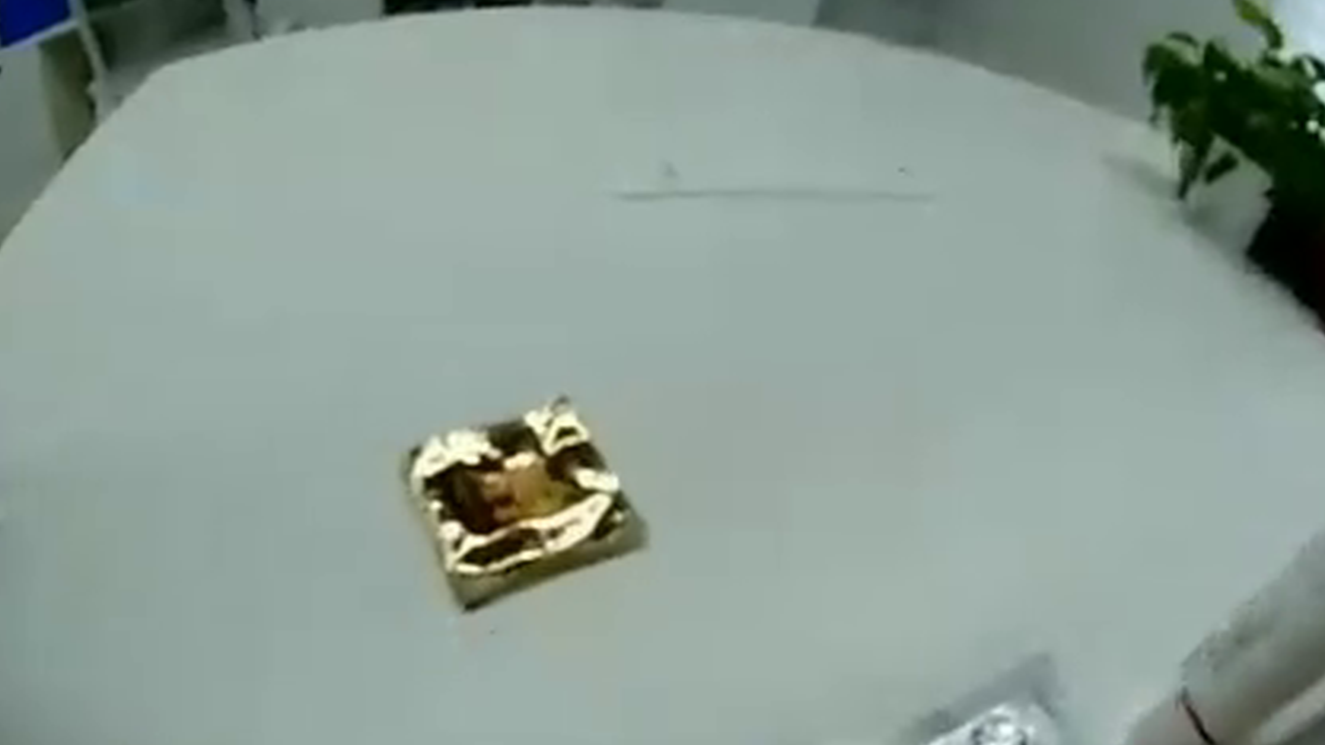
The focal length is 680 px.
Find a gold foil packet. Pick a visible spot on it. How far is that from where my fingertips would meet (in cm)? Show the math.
Where the fingertips would meet: at (618, 732), depth ≈ 12.4 cm
Gold foil packet: at (523, 501), depth ≈ 21.8 cm
Ahead = object depth - fingertip depth = 21.8 - 12.4 = 9.4 cm
Right of the fingertips ≈ -3.3 cm
Down from the fingertips ≈ -4.1 cm
Straight-line distance = √(ahead² + right² + down²) = √(9.4² + (-3.3)² + (-4.1)²) = 10.8 cm
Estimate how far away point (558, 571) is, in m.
0.20
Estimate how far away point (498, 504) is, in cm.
21.7
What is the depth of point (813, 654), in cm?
19.3
